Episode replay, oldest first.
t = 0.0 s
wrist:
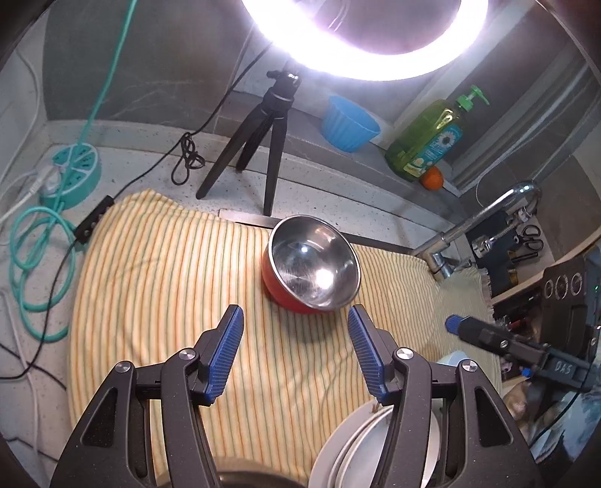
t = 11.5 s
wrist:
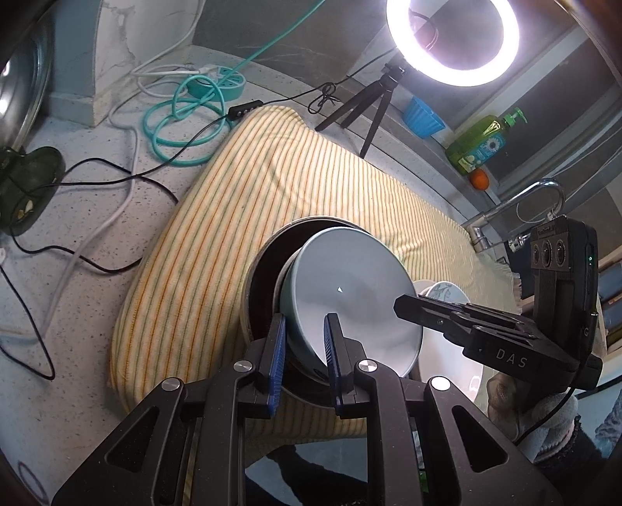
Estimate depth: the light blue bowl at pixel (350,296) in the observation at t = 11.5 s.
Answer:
The camera is 175 mm from the light blue bowl at pixel (350,296) in the observation at t = 11.5 s.
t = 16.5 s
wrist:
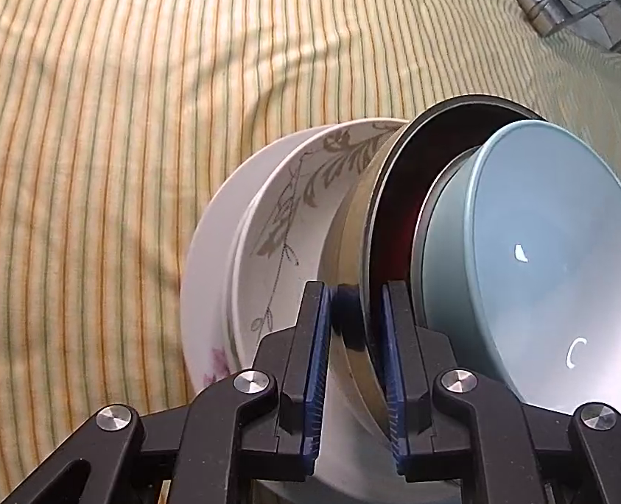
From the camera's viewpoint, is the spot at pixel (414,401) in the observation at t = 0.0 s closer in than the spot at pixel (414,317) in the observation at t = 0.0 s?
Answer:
Yes
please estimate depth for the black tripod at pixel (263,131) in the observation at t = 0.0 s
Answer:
That's 252 mm.
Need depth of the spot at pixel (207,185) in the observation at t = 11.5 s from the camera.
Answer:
Roughly 225 mm.
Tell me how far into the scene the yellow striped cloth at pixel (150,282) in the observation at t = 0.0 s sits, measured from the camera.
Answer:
196 mm or so.
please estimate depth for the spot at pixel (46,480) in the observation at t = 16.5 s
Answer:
The spot at pixel (46,480) in the observation at t = 16.5 s sits about 59 mm away.
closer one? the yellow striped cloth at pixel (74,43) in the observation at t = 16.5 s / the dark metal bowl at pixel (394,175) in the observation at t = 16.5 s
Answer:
It's the dark metal bowl.
